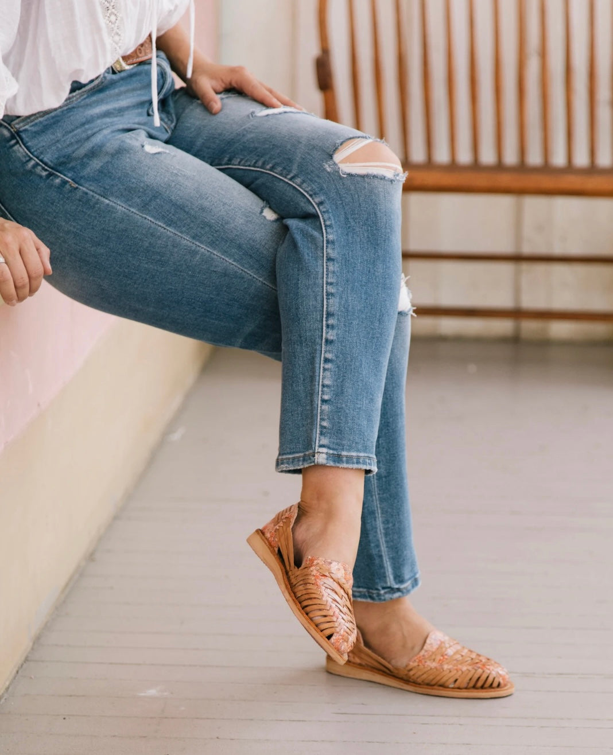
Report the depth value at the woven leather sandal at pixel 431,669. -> 1.79 meters.
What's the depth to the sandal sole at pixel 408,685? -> 1.80 meters.
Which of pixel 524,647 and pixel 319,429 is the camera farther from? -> Pixel 524,647.
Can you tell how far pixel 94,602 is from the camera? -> 2.02 meters.
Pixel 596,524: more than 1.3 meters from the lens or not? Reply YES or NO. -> YES.
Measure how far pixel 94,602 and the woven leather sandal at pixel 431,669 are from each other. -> 0.52 meters.
